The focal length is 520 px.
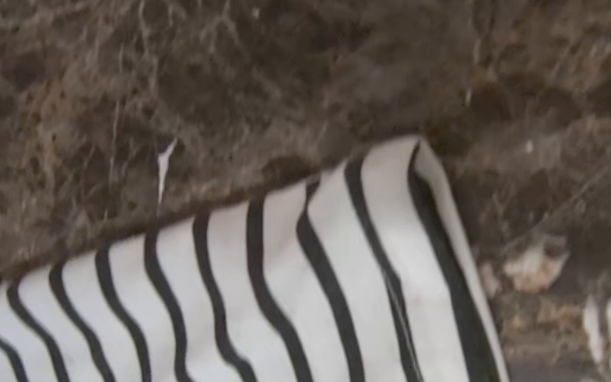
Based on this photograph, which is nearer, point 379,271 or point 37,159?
point 379,271

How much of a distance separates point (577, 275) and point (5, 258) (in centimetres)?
18.5

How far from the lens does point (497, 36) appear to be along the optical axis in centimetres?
12.9

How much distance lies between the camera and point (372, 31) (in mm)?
139

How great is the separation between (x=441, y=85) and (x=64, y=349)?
15.2cm

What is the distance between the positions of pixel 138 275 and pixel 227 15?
0.076 metres

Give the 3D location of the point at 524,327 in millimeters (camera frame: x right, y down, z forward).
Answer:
(61, 35, 135)

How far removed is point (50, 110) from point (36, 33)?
0.020m

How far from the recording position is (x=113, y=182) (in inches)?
6.82

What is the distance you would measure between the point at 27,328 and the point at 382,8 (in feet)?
0.503

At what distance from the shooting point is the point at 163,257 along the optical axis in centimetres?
16.4

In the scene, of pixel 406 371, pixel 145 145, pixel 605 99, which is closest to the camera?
pixel 605 99

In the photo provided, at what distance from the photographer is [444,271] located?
0.435 feet

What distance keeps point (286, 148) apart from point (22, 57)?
0.085m

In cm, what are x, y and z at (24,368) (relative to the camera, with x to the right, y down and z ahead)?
(-10.1, 6.2, 19.9)

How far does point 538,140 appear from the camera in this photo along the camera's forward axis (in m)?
0.128

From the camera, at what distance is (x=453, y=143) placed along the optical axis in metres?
0.136

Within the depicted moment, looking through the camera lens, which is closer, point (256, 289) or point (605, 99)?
point (605, 99)

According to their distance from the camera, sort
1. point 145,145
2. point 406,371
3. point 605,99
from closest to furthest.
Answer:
point 605,99 < point 406,371 < point 145,145

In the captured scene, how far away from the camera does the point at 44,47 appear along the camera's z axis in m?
0.173

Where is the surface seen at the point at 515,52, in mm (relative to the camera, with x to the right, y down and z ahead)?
(51, -31, 128)

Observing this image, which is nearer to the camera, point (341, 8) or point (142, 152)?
point (341, 8)

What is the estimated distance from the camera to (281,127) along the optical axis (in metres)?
0.152
